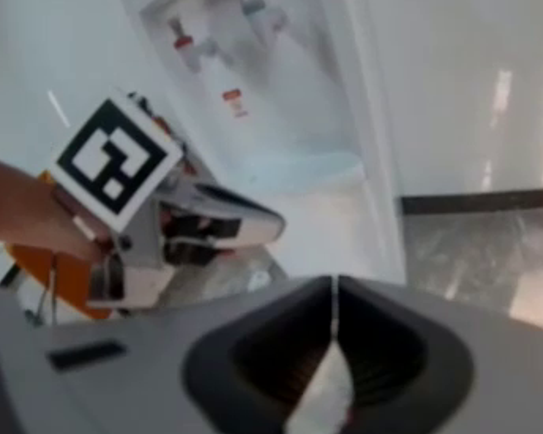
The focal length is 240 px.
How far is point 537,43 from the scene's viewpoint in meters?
0.192

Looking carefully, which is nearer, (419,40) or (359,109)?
(359,109)

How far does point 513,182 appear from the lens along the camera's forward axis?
1.458 ft

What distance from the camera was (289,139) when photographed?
34.9 centimetres

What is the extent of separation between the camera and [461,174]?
0.510m

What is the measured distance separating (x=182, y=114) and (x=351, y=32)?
0.280m

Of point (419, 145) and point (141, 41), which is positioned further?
point (419, 145)

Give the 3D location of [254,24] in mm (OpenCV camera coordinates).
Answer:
(-28, -192, 196)

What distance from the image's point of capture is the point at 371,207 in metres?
0.399

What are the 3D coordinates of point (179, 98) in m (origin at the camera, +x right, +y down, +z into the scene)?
(-0.149, -0.172, 0.337)

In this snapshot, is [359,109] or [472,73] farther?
[472,73]

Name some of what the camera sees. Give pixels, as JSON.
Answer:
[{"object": "white water dispenser", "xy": [259, 18]}]

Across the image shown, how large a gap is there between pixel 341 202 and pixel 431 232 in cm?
44.3

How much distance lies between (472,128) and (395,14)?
0.330 metres

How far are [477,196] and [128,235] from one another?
31.24 inches

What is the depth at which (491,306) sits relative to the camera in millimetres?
427

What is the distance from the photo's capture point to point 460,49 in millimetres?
295

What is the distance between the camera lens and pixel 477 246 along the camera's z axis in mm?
529
